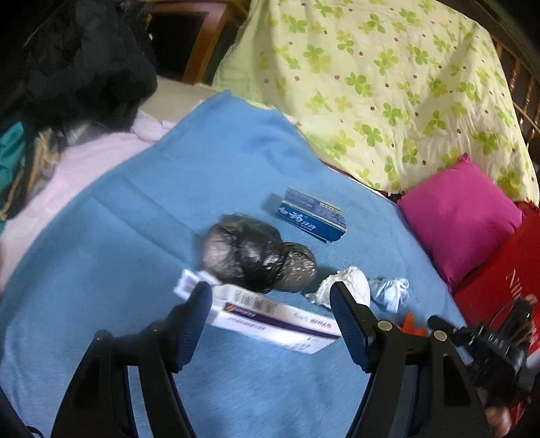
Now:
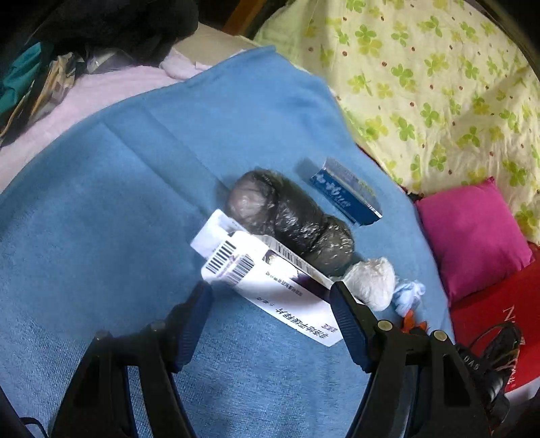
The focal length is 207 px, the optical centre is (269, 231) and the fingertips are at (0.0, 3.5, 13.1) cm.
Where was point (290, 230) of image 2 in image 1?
[255, 266]
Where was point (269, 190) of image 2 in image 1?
[231, 238]
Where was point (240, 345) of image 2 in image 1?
[228, 361]
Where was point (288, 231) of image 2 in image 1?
[253, 267]
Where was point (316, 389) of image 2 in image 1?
[308, 392]
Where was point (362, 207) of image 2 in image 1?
[326, 226]
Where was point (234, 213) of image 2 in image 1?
[207, 263]
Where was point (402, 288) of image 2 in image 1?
[383, 288]
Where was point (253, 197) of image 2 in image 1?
[220, 247]
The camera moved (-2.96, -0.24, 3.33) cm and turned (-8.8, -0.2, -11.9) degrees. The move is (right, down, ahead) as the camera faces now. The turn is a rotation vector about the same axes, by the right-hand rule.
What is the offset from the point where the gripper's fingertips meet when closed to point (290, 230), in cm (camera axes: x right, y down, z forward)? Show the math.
Match in image 1: (255, 266)
Lens distortion: small
With the camera's turn undone = (255, 266) rotated by (8.8, 0.2, 11.9) degrees = (252, 231)
Parallax in x = 252 - 290 = -38 px
Pixels from centre = 252 - 269 = -17 px
Depth = (focal length · move right - pixels from centre · move ahead) / parallax = (207 · (-2.96) - (-17) · 3.33) / (-38) = (-612.72 - (-56.61)) / (-38) = -556.11 / (-38) = 14.6 cm
Right of the camera = (x - centre x) · depth / focal length = (290 - 269) · 14.6 / 207 = 1.5 cm
Down from the camera = (y - centre y) · depth / focal length = (230 - 231) · 14.6 / 207 = -0.1 cm
From the fingertips = (right, down, depth) - fingertips = (1.5, -0.1, 14.6) - (0.0, 3.5, 13.1) = (1.5, -3.6, 1.5) cm
Between the fingers? no
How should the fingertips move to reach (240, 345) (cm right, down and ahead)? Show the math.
Match in image 1: (228, 361)
Lens distortion: too large to triangulate
Depth by eye ≈ 11.8 cm
Right of the camera ≈ -1.9 cm
Down from the camera ≈ 7.4 cm
From the fingertips = (right, down, depth) - fingertips = (-1.9, 7.4, 11.8) - (0.0, 3.5, 13.1) = (-1.9, 3.9, -1.3) cm
Between the fingers? no
